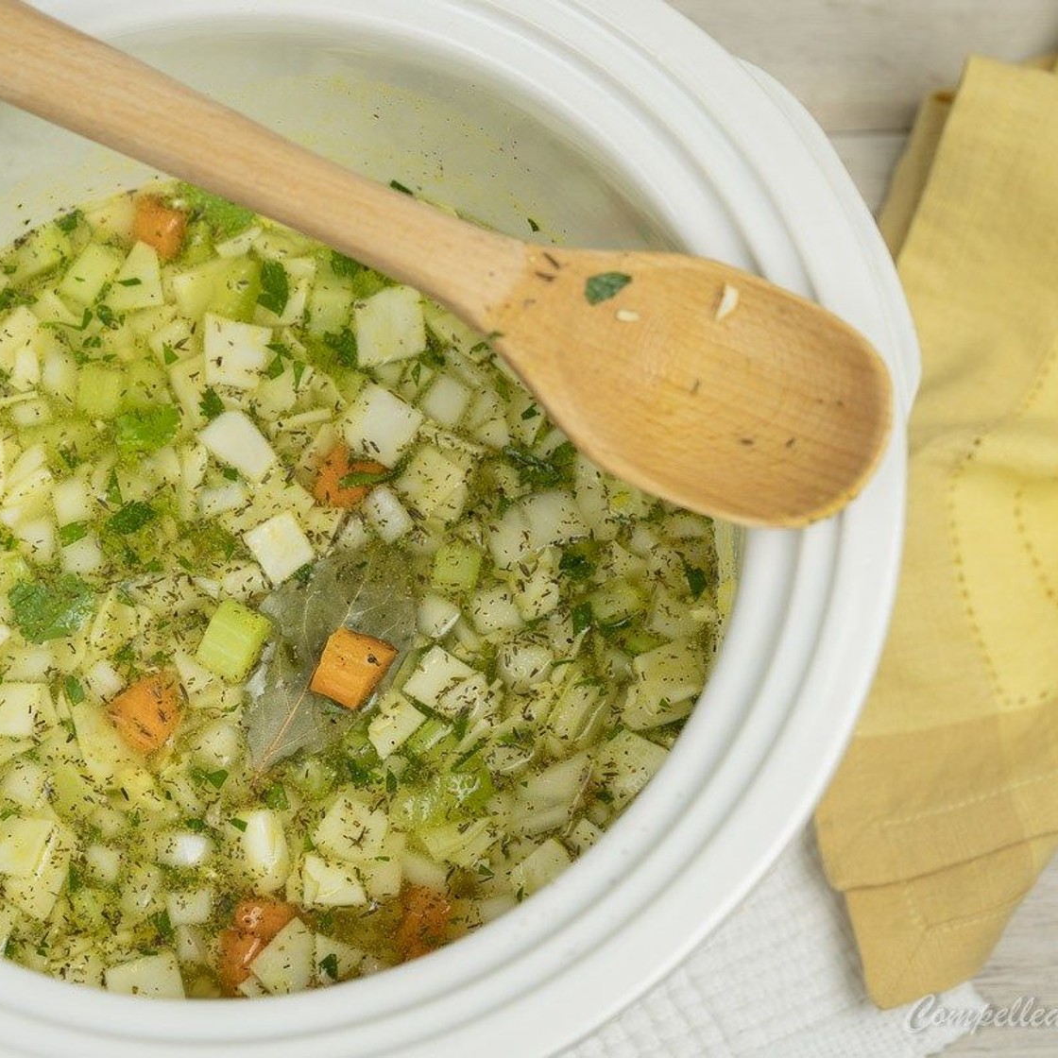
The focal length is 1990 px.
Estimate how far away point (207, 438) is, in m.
0.511
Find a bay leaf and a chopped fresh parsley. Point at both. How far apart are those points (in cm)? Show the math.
Bay leaf: at (303, 638), depth ≈ 51.0 cm
Chopped fresh parsley: at (51, 607), depth ≈ 50.9 cm
Offset across the image ≈ 6.5 cm
Depth offset = 51.0 − 50.9 = 0.1 cm
Distance = √(offset across the image² + depth offset²) = √(6.5² + 0.1²) = 6.5 cm
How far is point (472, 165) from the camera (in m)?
0.502
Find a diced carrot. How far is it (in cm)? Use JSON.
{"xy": [249, 937], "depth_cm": 49.9}
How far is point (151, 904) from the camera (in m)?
0.502
